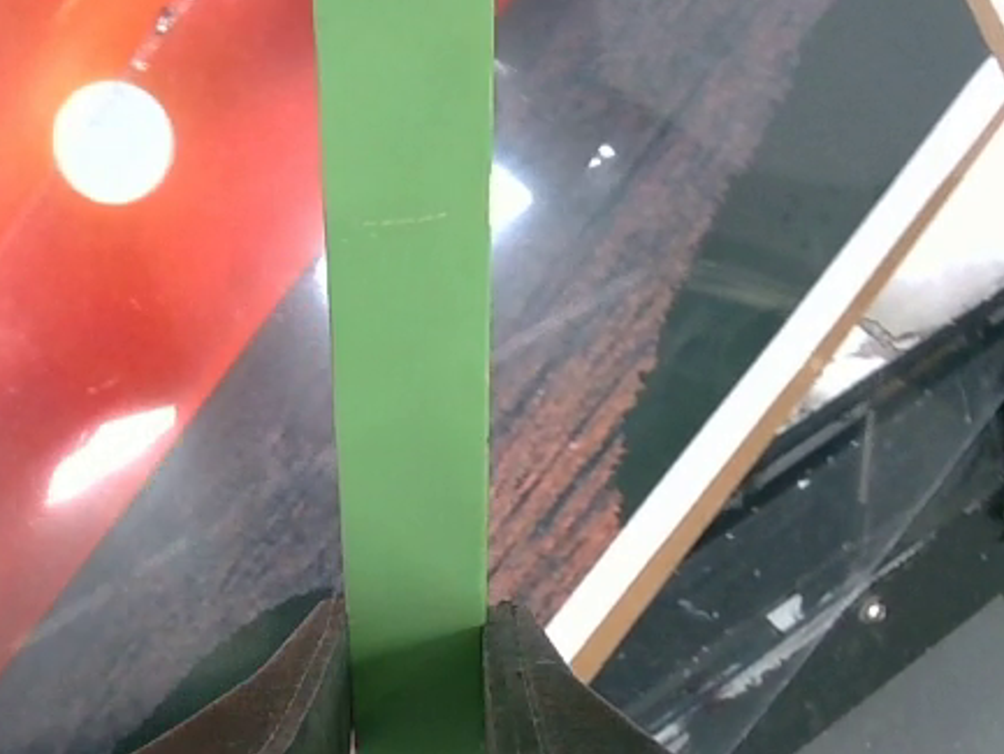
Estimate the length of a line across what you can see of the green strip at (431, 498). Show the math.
True size ≈ 1.9 cm
Endpoints: (342, 498), (485, 498)
Apparent size = 485 - 342 = 143 px
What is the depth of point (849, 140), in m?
0.280
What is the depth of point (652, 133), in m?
0.251
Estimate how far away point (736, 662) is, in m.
0.350
